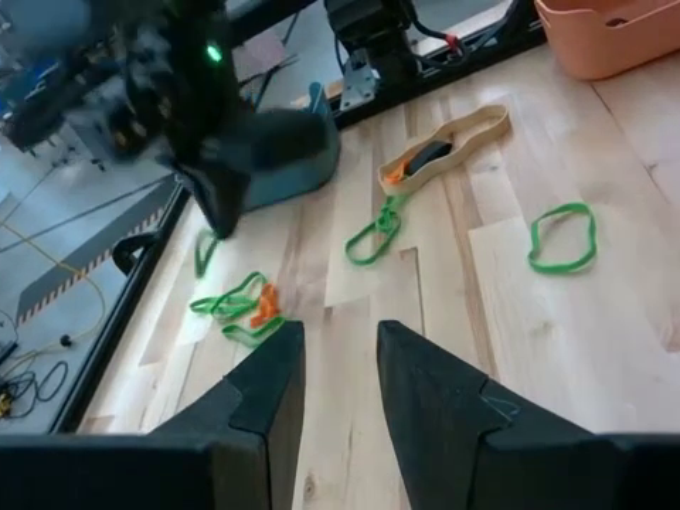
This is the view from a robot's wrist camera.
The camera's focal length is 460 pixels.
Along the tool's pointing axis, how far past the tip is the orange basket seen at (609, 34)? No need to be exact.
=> 34 centimeters
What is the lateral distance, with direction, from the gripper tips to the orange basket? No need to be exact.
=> Right 26 centimeters
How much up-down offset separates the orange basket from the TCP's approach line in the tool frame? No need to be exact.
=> Up 10 centimeters
